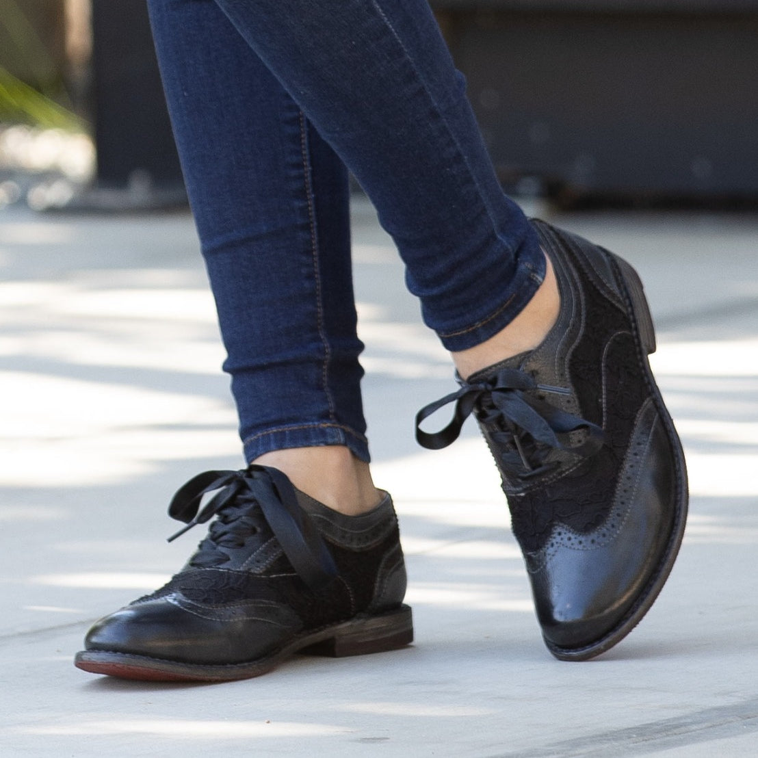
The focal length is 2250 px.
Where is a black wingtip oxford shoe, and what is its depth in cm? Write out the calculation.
Pixel: (583, 454)
Opposite edges: (571, 236), (598, 654)
Size in the image = sqrt((598 - 571)^2 + (654 - 236)^2) = 419 px
Real size ≈ 25.7 cm
Distance from the camera = focal length * real size / size in the image = 2250 * 25.7 / 419 = 138.0 cm
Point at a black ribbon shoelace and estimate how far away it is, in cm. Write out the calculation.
Pixel: (512, 420)
Opposite edges: (422, 408), (604, 436)
Size in the image = sqrt((604 - 422)^2 + (436 - 408)^2) = 184 px
Real size ≈ 11.2 cm
Distance from the camera = focal length * real size / size in the image = 2250 * 11.2 / 184 = 137.0 cm
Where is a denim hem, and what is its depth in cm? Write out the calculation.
Pixel: (306, 440)
Opposite edges: (243, 441), (365, 438)
Size in the image = sqrt((365 - 243)^2 + (441 - 438)^2) = 122 px
Real size ≈ 7.7 cm
Distance from the camera = focal length * real size / size in the image = 2250 * 7.7 / 122 = 142.0 cm
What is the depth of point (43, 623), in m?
1.484
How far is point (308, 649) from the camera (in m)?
1.443
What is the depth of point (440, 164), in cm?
132.4
